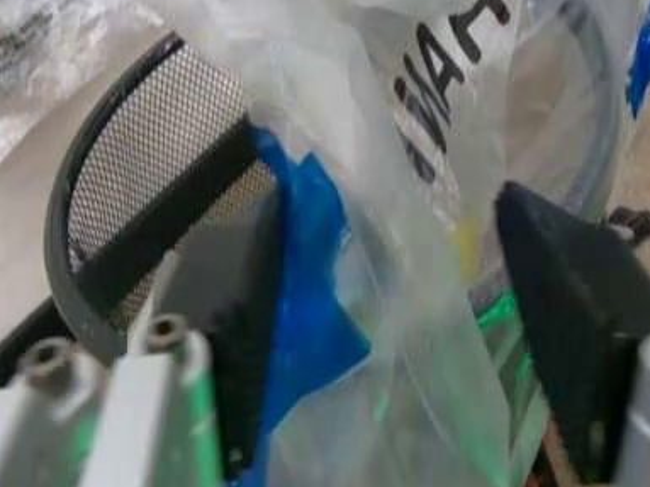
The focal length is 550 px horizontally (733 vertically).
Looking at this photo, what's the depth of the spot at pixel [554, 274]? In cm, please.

About 10.5 centimeters.

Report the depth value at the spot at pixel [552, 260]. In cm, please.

About 10.6 centimeters.

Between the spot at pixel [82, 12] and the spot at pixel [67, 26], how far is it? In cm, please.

About 1.6 centimeters.

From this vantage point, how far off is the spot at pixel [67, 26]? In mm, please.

About 457 millimeters.

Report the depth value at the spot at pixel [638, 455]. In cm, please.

About 8.5 centimeters.

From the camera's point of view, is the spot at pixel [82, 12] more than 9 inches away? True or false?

True.

